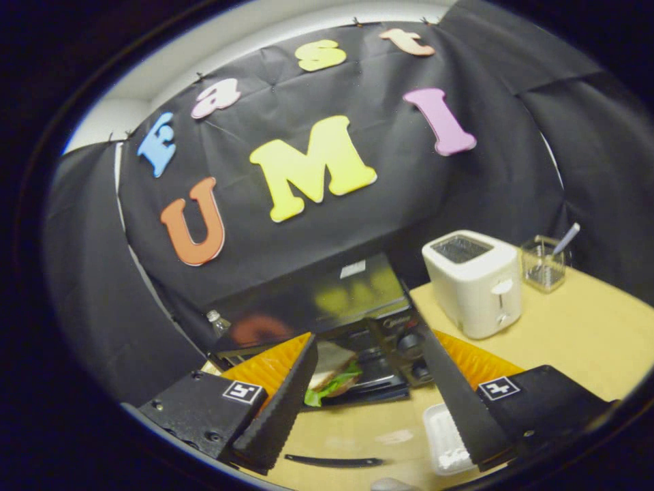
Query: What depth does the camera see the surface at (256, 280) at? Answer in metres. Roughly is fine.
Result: about 0.69 m
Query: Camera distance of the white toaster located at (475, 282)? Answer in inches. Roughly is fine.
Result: about 10 in
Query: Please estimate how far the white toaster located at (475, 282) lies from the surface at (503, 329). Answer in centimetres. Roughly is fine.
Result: about 14 cm
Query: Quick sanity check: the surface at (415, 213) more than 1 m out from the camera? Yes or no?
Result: no
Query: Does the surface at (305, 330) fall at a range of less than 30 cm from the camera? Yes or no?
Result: yes
